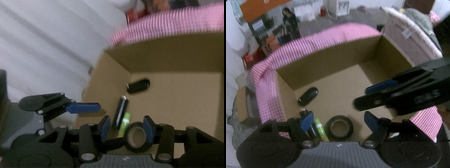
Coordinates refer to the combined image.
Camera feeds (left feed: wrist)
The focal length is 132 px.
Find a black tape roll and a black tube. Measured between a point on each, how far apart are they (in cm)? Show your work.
Black tape roll: pixel (136, 139), depth ≈ 26.4 cm
Black tube: pixel (121, 111), depth ≈ 30.4 cm
Gap in the image plane ≈ 6.1 cm
Depth gap = 30.4 − 26.4 = 4.0 cm
Distance = √(gap in the image plane² + depth gap²) = √(6.1² + 4.0²) = 7.3 cm
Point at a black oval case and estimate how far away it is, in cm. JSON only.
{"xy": [138, 85], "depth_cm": 31.2}
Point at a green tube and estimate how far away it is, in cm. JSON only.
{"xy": [124, 123], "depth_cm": 29.1}
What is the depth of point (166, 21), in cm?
33.1
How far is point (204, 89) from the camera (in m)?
0.223
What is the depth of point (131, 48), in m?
0.247
